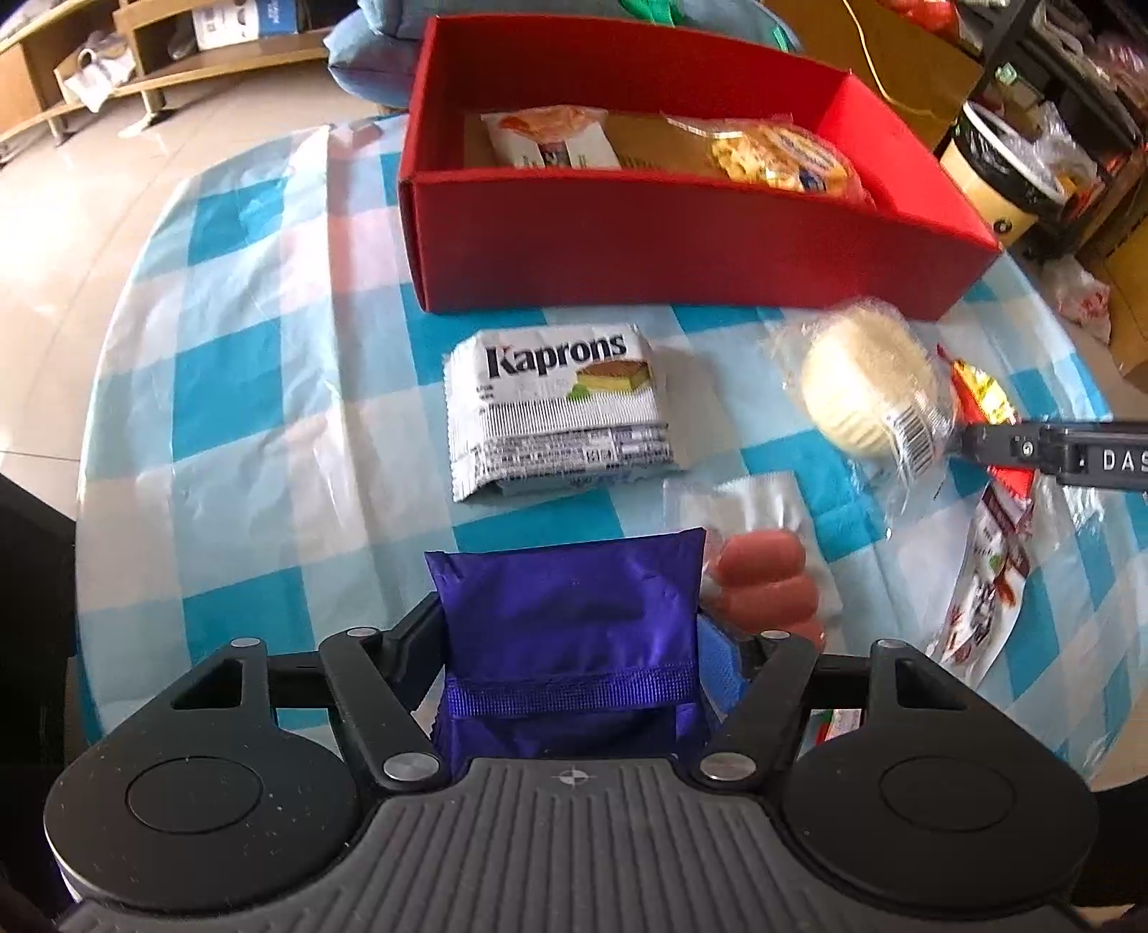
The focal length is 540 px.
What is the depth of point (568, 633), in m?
0.13
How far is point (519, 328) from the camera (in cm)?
20.9
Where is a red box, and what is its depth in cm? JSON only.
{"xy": [492, 237], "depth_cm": 17.2}
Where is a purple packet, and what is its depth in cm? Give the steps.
Position in the image: (572, 646)
Edges: (446, 662), (696, 642)
Apparent size = √((696 - 446)² + (662 - 642)²) = 251 px
Physical size ≈ 6.3 cm
Depth = focal length × physical size / apparent size = 540 × 6.3 / 251 = 13.6 cm
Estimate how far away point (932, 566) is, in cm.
19.8
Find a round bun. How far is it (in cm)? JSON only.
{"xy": [867, 367], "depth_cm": 18.2}
